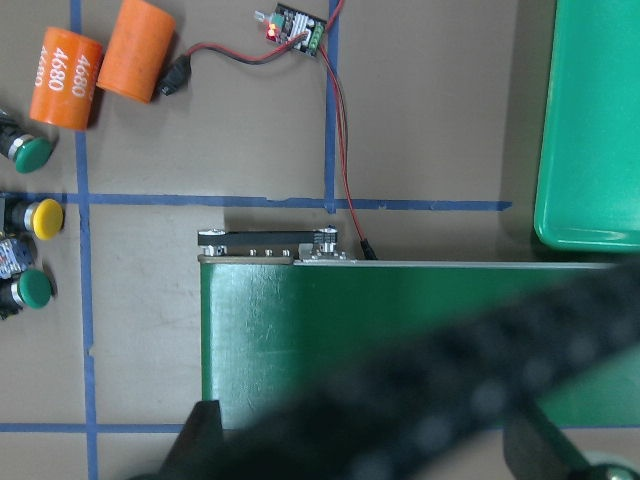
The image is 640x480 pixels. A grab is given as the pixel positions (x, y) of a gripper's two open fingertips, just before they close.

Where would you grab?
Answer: [[161, 65], [193, 87]]

